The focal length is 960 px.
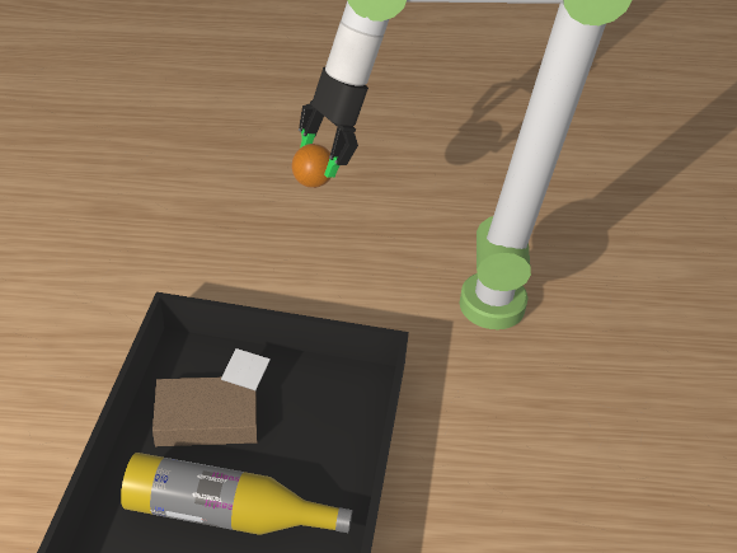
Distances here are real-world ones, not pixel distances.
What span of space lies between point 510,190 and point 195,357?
547 mm

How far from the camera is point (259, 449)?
138.5 cm

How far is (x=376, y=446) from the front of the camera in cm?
140.0

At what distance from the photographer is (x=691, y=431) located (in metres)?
1.458

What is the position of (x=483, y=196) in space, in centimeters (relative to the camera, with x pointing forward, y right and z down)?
(182.9, 21.6, -15.1)

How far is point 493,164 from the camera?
1901 mm

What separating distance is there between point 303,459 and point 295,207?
560 millimetres

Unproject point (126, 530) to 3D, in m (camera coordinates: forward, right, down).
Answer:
(1.278, -0.324, 0.341)

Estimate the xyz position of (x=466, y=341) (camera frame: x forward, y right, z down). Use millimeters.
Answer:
(1562, 158, 104)

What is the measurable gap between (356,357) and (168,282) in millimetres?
357

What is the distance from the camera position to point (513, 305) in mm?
1576

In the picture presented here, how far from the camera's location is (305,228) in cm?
173.8

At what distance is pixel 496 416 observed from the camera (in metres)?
1.457

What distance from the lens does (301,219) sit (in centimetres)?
175.5

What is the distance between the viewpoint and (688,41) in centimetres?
227.4
